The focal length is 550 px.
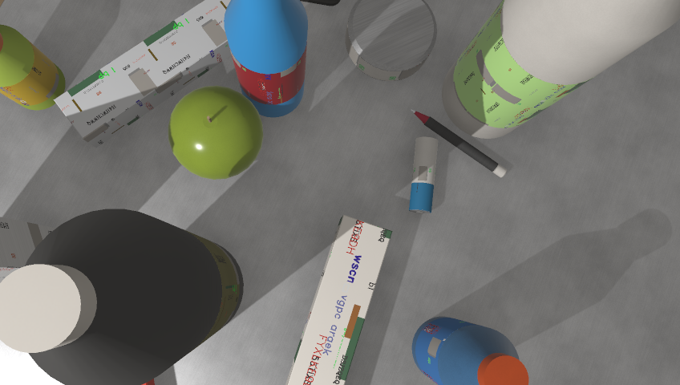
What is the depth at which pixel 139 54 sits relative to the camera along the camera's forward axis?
48.8cm

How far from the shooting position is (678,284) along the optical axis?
1.754 ft

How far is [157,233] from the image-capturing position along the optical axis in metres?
0.263

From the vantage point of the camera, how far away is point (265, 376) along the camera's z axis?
1.603 ft

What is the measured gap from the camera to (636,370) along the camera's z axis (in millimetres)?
518

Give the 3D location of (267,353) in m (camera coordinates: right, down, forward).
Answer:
(-0.065, 0.144, 0.492)

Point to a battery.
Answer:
(423, 175)

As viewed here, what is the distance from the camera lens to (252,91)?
1.515 ft

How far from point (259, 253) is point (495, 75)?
0.842 feet

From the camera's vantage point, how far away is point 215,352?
1.602 feet

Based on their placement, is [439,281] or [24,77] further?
[439,281]

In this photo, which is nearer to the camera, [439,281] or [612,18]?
[612,18]

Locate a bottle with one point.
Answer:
[466,354]

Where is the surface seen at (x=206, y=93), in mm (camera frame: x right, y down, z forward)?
(-110, -82, 453)

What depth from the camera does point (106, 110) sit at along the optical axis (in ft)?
1.568

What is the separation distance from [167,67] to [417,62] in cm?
22.7

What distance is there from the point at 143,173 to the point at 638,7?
0.410 metres

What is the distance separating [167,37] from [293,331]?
28.8cm

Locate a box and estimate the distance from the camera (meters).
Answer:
(147,73), 0.486 meters

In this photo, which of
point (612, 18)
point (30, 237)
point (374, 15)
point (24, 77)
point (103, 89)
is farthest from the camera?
point (374, 15)
